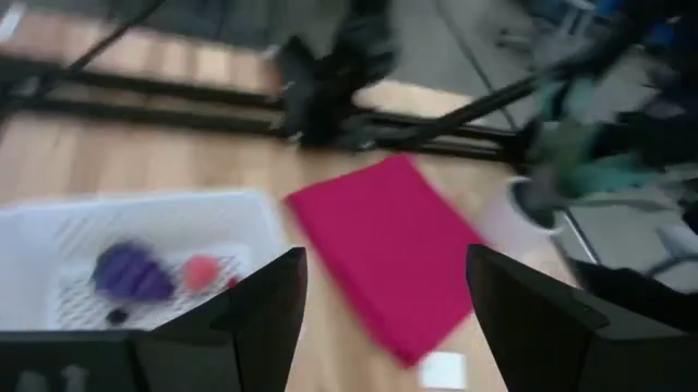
- Where does the red berry sit laterally compared with the fingertips (cm)?
- Left by 14.9 cm.
- from the fingertips, is the tub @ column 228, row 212 under 20 cm away
Write 1 for yes and 0 for no.
- 0
- image from the wrist: is it up or down to get on the red berry
- Down.
- What's the approach-axis offset to the flat red cloth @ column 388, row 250 from the fingertips (cm)?
- Around 28.6 cm.
- By how much, and which way, is the flat red cloth off to the side of the gripper (cm)?
- Right by 3.3 cm.
